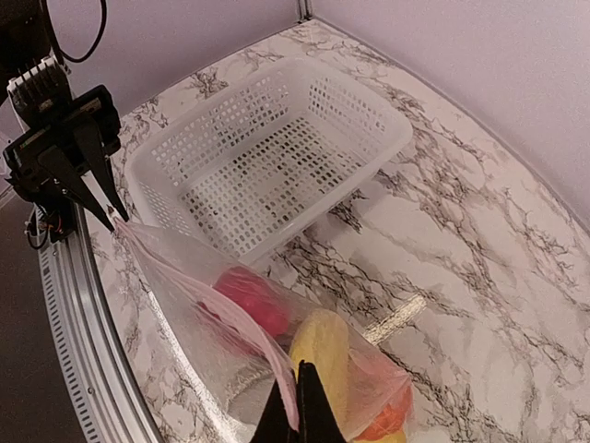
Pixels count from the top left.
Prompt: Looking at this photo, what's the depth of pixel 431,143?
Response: 0.489m.

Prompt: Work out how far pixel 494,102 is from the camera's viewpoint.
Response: 0.460m.

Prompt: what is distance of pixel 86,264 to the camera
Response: 0.478m.

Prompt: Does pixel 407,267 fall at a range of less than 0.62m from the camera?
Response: Yes.

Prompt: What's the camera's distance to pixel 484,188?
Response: 0.436m.

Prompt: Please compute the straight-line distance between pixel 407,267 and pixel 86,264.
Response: 0.520m.

